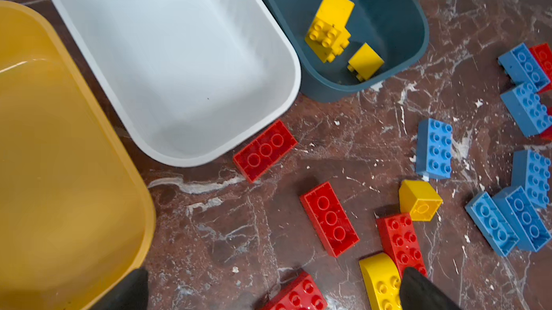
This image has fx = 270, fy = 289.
Prompt: which object is farther from the fingertips, the red bricks near (329, 219) or the blue bricks near (434, 148)? just the name please.
Response: the blue bricks

Prompt: Euclidean distance to the gripper's fingertips: which is smaller, that of the white tub near (162, 19) or that of the long yellow brick near (382, 291)? Name the object.
Response: the long yellow brick

Prompt: Say right or left: which way should the square yellow brick near (420, 200) move to be centred horizontally in this photo?
Response: left

Prompt: Looking at this image, if the gripper moves 30 cm forward, will the fingertips stop short of the square yellow brick near (420, 200)? (yes/no)
Response: no

